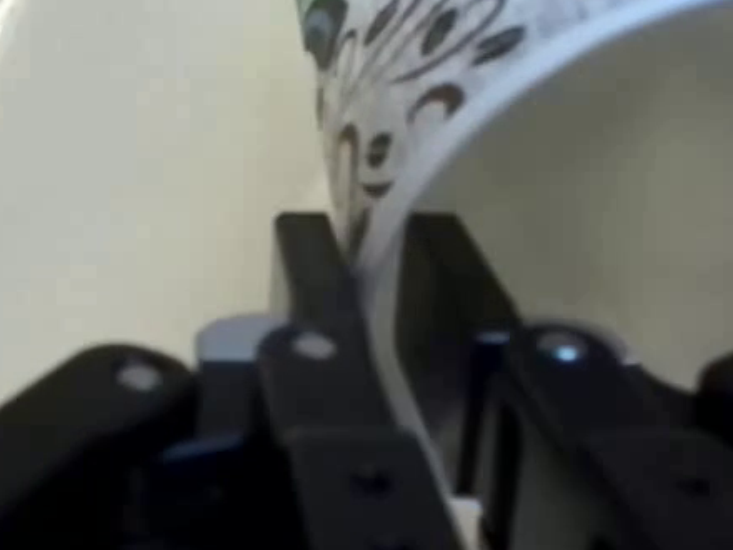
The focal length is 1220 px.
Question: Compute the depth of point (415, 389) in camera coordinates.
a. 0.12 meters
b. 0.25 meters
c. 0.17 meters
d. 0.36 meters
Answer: c

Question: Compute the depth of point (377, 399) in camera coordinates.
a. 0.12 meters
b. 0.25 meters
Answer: a

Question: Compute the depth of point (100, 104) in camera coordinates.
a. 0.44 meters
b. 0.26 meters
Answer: b

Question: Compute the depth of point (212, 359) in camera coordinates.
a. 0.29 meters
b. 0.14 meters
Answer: b

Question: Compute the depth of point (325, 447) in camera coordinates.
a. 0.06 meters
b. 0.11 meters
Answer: b

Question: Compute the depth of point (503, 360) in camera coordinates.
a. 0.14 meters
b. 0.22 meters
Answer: a

